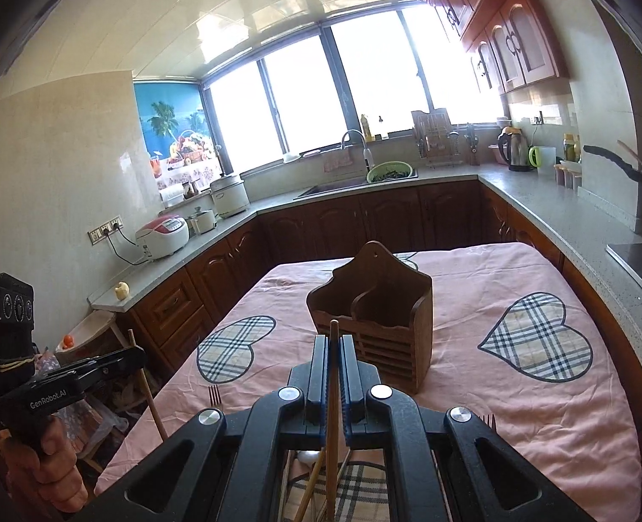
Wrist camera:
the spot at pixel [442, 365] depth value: 32.6 cm.
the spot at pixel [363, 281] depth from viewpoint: 34.7 cm.
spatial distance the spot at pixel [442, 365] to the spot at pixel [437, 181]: 122.7 cm.
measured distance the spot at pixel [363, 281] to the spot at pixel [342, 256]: 136.4 cm.
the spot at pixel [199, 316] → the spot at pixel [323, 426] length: 134.6 cm.
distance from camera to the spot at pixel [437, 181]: 129.2 cm.
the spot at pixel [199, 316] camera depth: 122.9 cm.
